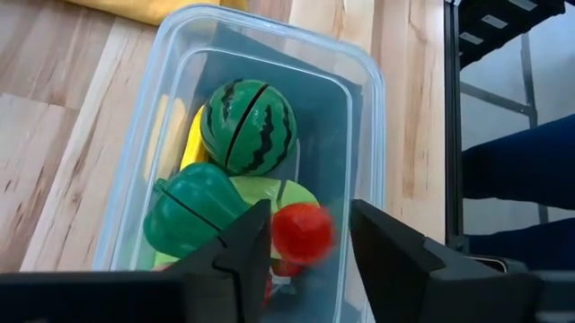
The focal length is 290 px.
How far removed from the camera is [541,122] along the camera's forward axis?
1753 mm

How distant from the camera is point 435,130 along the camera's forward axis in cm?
29.8

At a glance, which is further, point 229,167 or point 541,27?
point 541,27

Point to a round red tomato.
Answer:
(303, 234)

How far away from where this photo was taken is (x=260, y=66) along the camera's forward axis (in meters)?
0.18

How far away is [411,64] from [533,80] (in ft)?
6.98

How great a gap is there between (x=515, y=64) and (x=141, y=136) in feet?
7.64

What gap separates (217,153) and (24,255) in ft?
0.43

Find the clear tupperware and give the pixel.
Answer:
[364, 108]

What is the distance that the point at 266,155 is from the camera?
170 mm

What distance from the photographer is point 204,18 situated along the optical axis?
0.15 metres

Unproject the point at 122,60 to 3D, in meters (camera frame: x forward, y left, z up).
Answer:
(0.215, 0.125, 0.077)

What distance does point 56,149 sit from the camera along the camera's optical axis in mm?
189

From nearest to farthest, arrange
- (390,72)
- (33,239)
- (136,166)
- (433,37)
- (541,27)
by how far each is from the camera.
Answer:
(136,166) → (33,239) → (390,72) → (433,37) → (541,27)

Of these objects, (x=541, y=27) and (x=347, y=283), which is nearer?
(x=347, y=283)

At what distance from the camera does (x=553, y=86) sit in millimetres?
1890

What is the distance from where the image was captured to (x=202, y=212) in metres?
0.13

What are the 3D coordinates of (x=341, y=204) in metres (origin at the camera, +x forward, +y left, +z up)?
(0.176, -0.032, -0.024)

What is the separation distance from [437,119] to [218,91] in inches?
9.26
